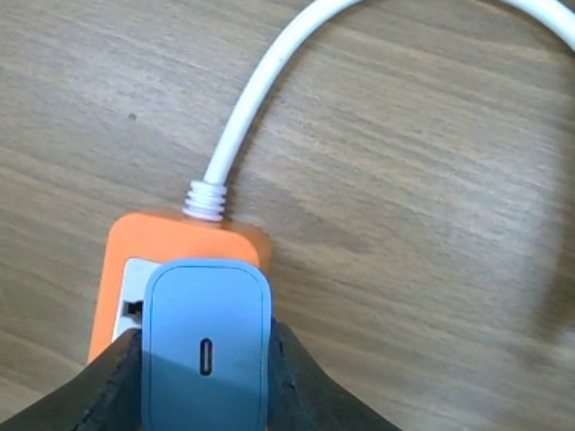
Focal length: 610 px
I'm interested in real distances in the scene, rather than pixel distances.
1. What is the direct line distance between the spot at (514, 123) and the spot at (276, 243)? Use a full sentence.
The segment joining the spot at (514, 123) and the spot at (276, 243) has a length of 8.6cm.
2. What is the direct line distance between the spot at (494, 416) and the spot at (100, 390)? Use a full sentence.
The segment joining the spot at (494, 416) and the spot at (100, 390) has a length of 15.3cm.
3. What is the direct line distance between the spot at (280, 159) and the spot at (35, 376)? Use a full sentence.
The segment joining the spot at (280, 159) and the spot at (35, 376) has a length of 12.4cm.
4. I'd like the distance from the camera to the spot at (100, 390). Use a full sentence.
The camera sees the spot at (100, 390) at a depth of 9.9cm.
